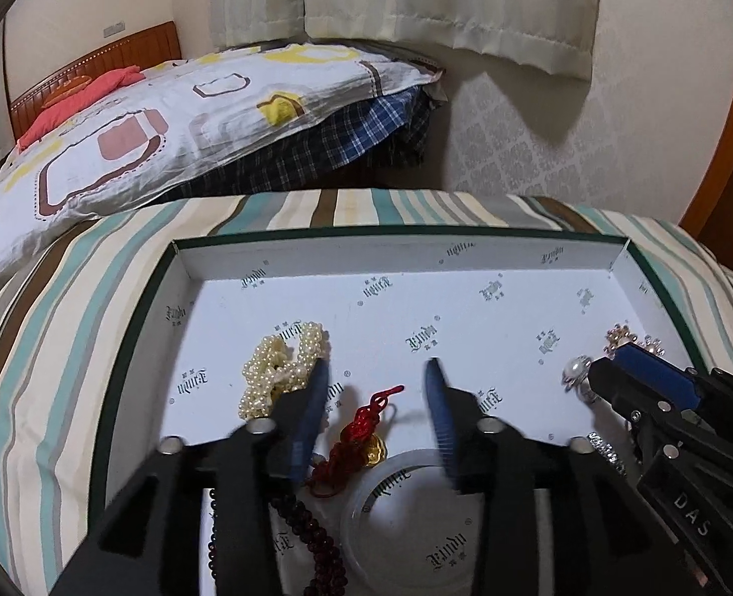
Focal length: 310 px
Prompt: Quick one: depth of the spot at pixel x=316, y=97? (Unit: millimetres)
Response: 482

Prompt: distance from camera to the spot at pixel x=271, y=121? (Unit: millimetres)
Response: 446

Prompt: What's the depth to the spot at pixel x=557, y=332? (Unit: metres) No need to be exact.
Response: 0.16

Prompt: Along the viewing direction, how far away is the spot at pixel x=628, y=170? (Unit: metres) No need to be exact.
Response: 0.47

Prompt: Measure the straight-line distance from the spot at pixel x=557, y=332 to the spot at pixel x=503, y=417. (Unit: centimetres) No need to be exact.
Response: 7

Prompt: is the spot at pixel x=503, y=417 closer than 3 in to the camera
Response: No

